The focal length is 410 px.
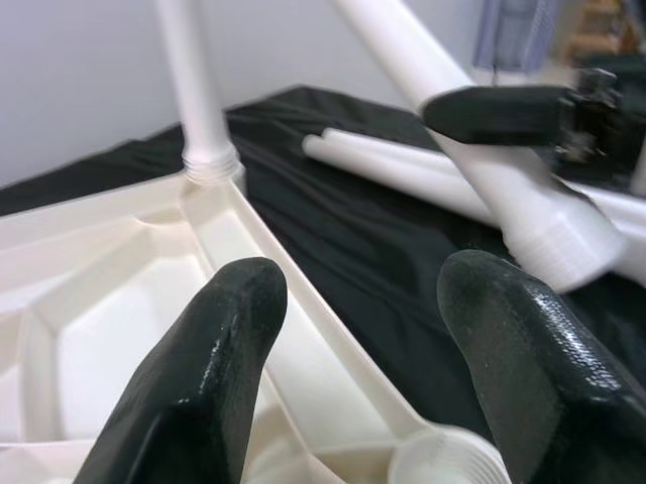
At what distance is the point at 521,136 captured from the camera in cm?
20.0

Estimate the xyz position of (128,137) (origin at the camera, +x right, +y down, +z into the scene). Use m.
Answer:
(-0.264, -0.136, 0.550)

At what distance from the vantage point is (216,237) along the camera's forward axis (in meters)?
0.382

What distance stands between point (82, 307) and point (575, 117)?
1.135 feet

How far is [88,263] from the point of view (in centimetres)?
33.3

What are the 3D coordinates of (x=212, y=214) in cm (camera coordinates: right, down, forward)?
(-11.1, -2.5, 40.2)

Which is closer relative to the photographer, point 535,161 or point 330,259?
point 535,161

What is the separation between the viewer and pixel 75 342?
0.293 meters

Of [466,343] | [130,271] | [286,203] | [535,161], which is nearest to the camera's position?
[466,343]

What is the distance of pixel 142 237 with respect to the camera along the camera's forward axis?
0.362 metres

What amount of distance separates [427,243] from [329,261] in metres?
0.094

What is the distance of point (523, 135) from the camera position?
0.655ft

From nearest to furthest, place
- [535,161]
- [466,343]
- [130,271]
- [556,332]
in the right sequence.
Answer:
1. [556,332]
2. [466,343]
3. [535,161]
4. [130,271]

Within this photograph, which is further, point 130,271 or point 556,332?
point 130,271

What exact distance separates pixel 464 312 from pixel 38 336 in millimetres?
302

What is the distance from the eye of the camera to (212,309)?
2.81 inches

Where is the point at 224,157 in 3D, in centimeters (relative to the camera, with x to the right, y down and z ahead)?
(-9.5, -7.7, 38.7)

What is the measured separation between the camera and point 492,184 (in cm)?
22.6

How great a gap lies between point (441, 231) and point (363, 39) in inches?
8.00

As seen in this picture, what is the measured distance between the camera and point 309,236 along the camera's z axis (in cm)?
41.5

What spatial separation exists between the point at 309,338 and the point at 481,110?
0.603 ft

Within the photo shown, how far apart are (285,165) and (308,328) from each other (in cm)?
28.8

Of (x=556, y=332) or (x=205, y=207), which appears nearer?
(x=556, y=332)
